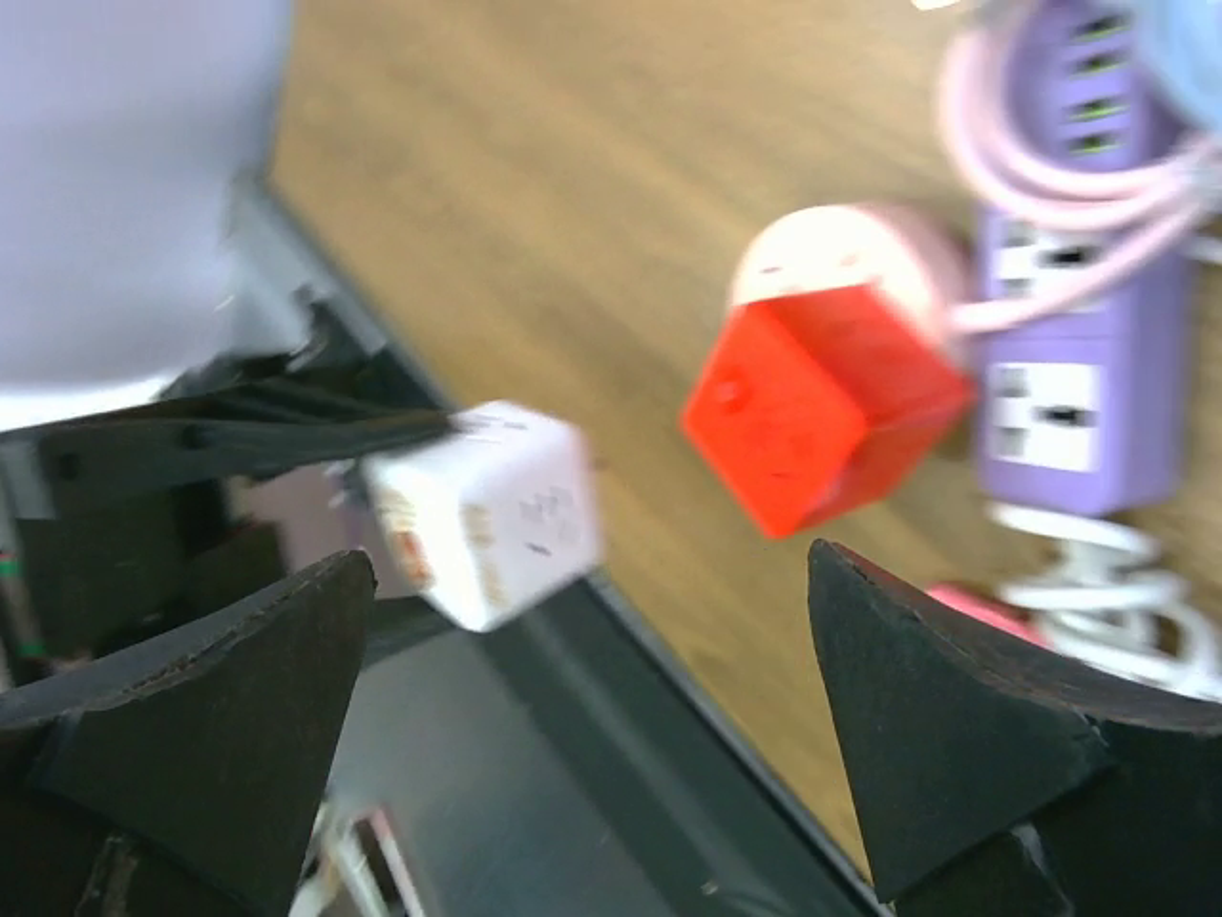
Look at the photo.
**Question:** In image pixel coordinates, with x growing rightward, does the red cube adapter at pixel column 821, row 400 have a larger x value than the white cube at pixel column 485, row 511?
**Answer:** Yes

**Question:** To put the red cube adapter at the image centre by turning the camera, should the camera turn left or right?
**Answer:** Right

